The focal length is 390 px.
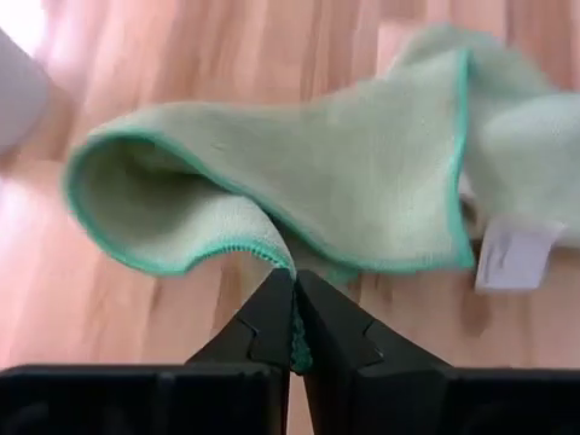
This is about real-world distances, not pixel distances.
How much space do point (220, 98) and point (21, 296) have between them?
0.200m

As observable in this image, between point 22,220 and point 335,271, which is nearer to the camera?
point 335,271

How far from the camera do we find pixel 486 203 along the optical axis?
0.220 metres

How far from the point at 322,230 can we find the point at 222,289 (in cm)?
7.7

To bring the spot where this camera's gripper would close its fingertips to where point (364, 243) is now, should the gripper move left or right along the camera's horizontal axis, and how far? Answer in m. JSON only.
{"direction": "right", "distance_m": 0.039}

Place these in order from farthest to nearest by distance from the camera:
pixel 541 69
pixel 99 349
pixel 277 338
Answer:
pixel 541 69
pixel 99 349
pixel 277 338

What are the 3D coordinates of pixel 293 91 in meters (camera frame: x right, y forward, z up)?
(0.002, 0.285, 0.092)

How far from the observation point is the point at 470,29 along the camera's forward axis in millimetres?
287

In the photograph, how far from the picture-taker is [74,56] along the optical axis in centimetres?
31.4

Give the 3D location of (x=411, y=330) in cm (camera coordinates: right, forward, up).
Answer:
(7.0, 23.2, -6.6)

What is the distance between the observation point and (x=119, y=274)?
25.7 centimetres

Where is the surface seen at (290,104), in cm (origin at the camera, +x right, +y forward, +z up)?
(0.0, 28.2, 8.1)

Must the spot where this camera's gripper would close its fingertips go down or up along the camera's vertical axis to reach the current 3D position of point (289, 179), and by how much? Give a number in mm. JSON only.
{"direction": "up", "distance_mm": 42}

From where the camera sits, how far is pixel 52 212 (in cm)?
27.4

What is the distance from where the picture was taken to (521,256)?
0.711 ft

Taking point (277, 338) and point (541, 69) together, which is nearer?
point (277, 338)

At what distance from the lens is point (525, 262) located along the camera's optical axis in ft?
0.715

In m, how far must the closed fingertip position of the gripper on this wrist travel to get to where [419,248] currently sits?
0.121

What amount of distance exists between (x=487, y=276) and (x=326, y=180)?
0.341 feet

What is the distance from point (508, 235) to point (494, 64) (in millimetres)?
108

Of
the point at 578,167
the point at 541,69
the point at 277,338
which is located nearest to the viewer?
the point at 277,338

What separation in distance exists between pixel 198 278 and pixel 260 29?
0.197 metres

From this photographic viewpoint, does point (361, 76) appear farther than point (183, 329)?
Yes

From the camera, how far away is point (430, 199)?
0.711 ft

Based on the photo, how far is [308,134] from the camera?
0.792 feet

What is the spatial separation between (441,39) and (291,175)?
0.139 m

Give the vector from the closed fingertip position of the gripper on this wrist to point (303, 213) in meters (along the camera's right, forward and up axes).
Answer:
(0.005, 0.110, 0.023)
